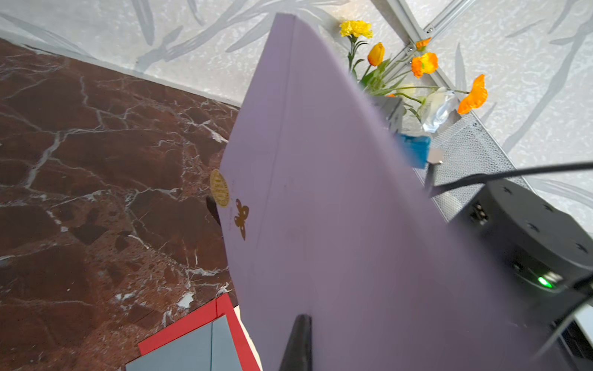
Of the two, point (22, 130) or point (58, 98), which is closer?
point (22, 130)

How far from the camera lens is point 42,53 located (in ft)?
1.23

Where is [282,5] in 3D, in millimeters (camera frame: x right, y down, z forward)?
(-27, -337, 502)

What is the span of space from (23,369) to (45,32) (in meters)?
0.42

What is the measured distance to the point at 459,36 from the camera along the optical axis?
66.9 cm

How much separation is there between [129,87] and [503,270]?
0.53 metres

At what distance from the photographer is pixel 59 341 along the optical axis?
0.798 ft

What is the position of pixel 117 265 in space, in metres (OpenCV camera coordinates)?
(-0.204, 0.085, 0.301)

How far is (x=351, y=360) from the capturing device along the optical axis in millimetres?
66

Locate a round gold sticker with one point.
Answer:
[219, 193]

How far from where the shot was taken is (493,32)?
2.032ft

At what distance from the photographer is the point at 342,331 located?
0.07 metres

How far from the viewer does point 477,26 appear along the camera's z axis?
0.64 metres

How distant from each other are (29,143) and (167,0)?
0.28m

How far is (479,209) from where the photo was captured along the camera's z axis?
0.13m

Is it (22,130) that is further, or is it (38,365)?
(22,130)

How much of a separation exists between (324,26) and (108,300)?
2.009 ft

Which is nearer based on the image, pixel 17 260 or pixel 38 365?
pixel 38 365
